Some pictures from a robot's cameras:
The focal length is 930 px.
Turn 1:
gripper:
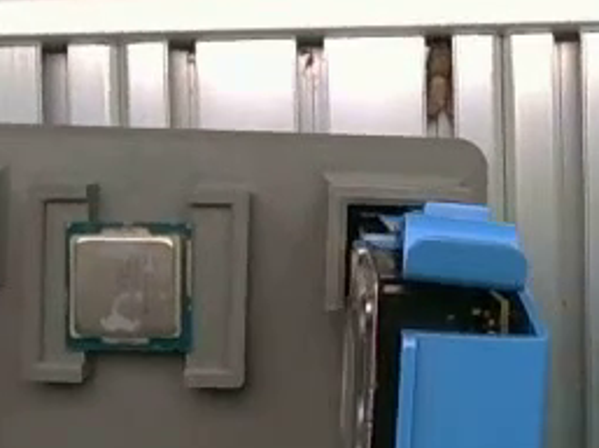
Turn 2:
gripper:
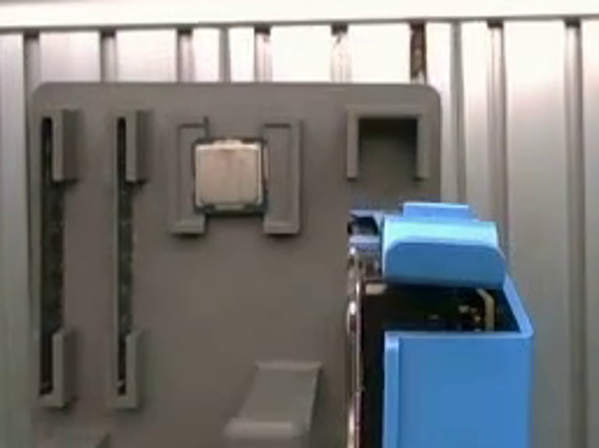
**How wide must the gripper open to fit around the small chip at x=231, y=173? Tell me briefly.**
Probably around 3.5 centimetres.

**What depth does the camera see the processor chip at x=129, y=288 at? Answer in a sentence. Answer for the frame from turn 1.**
The processor chip at x=129, y=288 sits about 26.8 centimetres away.

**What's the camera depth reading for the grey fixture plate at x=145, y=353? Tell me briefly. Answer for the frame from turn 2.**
46.5 centimetres, roughly.

